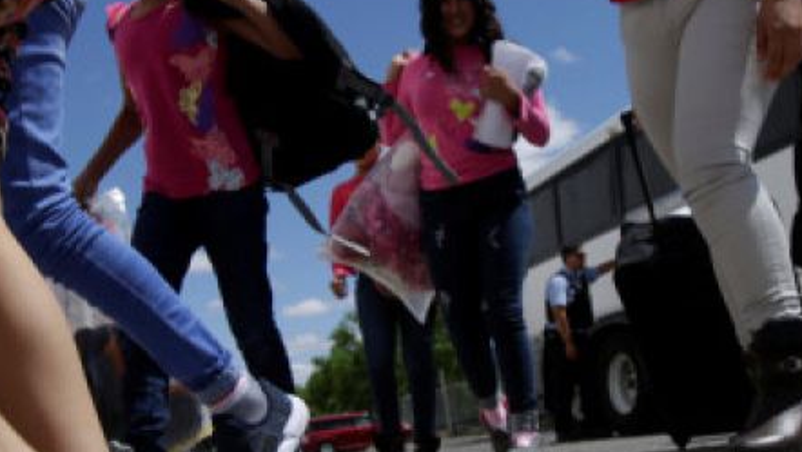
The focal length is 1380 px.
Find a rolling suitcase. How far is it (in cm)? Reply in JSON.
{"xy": [677, 318], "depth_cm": 293.8}
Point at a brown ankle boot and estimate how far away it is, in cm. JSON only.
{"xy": [784, 394], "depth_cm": 211.1}
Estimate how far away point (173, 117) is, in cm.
252.4
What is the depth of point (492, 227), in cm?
322.9
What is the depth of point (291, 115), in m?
2.426
